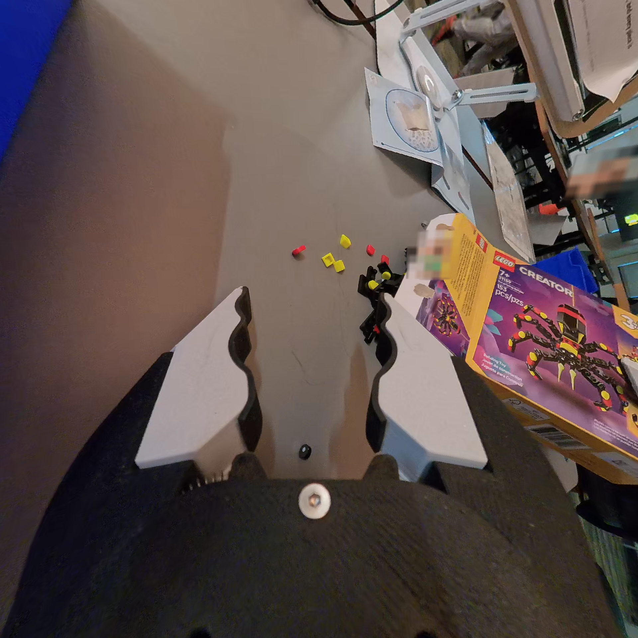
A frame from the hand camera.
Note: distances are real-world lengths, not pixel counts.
The point at (191,337) and the point at (617,591) sit about 559 cm from each other.
The distance between the lens and the point at (18,57) is 9 cm.
The range from the camera to the point at (617,591) is 310 cm.
